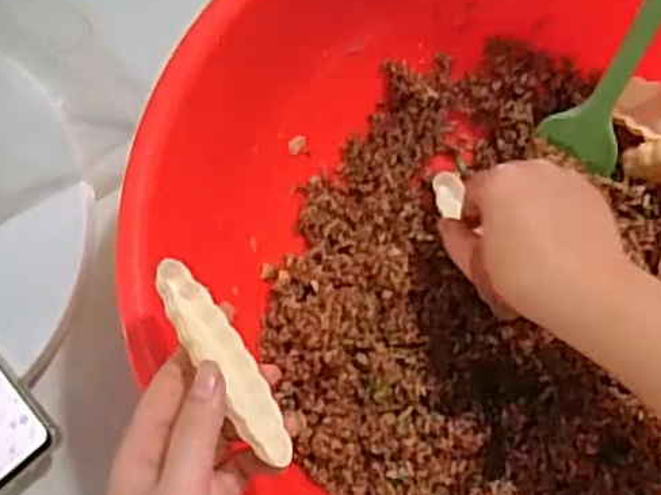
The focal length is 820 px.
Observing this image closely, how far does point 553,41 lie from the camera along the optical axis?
53.8 centimetres

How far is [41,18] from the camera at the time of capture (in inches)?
25.35

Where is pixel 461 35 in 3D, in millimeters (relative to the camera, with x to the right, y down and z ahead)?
(89, -144, 562)

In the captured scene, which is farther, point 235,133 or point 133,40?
point 133,40

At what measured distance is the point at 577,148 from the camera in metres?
0.52

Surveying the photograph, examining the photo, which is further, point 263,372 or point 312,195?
point 312,195

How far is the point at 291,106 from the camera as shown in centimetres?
54.3

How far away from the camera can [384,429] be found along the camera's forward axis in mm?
486

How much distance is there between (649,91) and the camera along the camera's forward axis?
519mm

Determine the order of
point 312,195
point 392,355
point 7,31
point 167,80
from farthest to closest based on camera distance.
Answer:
point 7,31 > point 312,195 > point 392,355 > point 167,80

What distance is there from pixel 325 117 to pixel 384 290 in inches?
5.20

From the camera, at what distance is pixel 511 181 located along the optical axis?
1.424 feet

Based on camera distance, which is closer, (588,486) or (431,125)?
(588,486)

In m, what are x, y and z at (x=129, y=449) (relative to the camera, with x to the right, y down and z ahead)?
(-0.089, 0.089, 0.366)

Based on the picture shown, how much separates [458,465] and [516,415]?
0.05m

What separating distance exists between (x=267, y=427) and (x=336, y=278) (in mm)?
162

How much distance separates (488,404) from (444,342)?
0.05 metres

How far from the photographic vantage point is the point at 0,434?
0.56m

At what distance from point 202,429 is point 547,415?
0.786 ft

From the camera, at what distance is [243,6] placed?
45.6 centimetres

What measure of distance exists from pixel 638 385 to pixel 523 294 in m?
0.07

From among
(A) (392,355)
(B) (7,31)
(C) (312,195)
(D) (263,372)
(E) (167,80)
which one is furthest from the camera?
(B) (7,31)

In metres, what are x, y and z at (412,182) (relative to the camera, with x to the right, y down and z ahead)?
(0.058, -0.046, 0.577)
